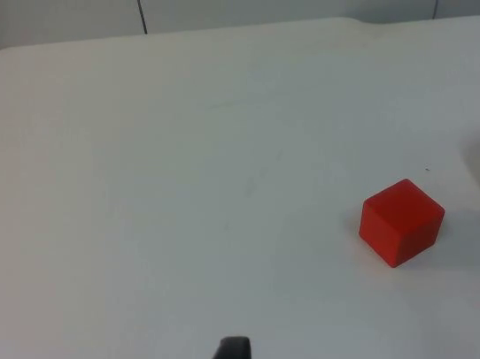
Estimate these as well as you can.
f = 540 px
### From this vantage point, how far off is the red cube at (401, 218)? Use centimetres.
45.2 cm or so.

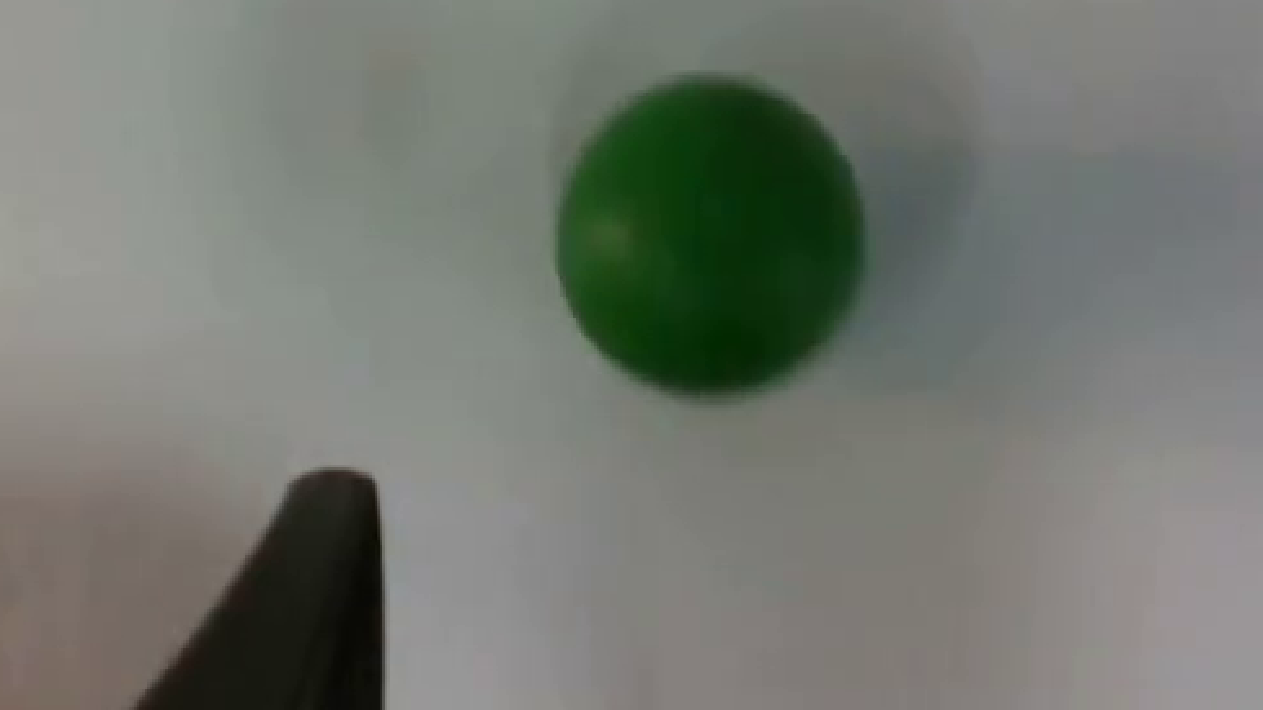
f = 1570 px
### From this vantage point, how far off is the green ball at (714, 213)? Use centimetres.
20.5 cm or so.

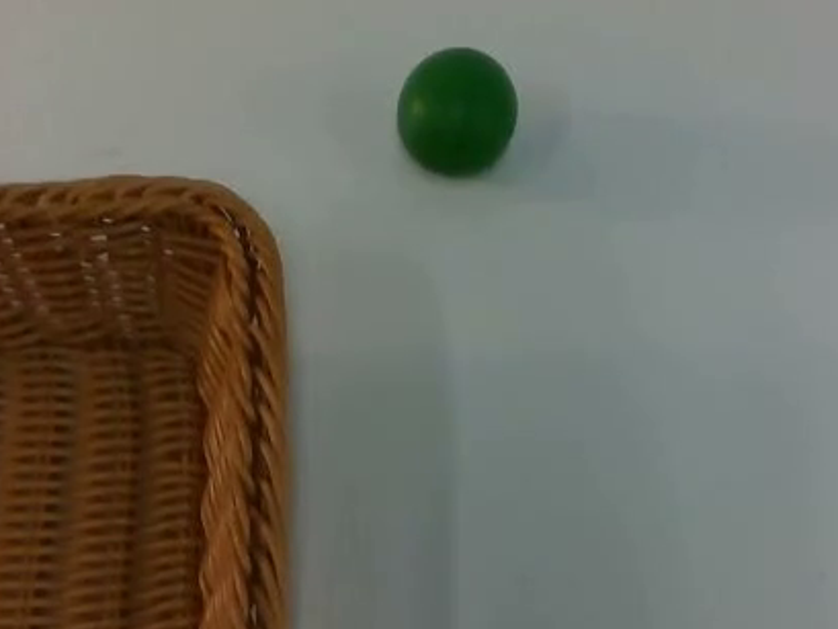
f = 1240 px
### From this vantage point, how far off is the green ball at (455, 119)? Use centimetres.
43.2 cm or so.

